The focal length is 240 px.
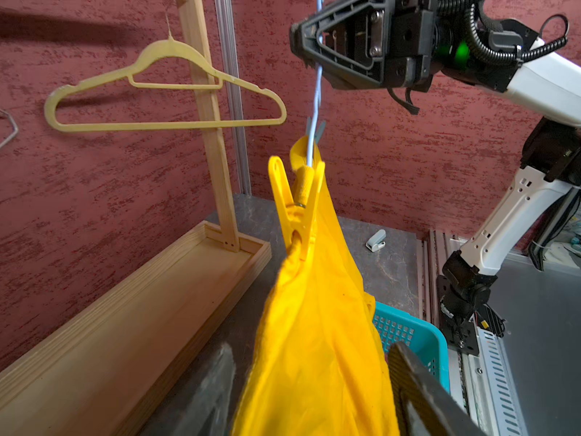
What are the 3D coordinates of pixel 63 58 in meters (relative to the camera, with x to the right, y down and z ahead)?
(-0.386, -0.256, 0.452)

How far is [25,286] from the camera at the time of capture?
1.579ft

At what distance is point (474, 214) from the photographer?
0.726 meters

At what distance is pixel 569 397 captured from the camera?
0.408 meters

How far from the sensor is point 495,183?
2.171ft

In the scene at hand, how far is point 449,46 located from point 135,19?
2.015 ft

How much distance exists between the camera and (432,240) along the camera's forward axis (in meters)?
0.768

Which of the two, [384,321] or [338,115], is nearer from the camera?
[384,321]

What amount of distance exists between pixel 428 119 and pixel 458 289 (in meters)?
0.441

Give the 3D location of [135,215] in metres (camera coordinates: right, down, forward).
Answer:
(-0.379, -0.006, 0.641)

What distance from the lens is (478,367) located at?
453 mm

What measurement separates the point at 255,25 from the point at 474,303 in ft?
2.934

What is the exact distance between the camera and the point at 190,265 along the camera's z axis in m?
0.688

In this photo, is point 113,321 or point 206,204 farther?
point 206,204

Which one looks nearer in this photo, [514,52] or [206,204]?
[514,52]

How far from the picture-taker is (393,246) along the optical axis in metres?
0.746

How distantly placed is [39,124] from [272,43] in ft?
1.920
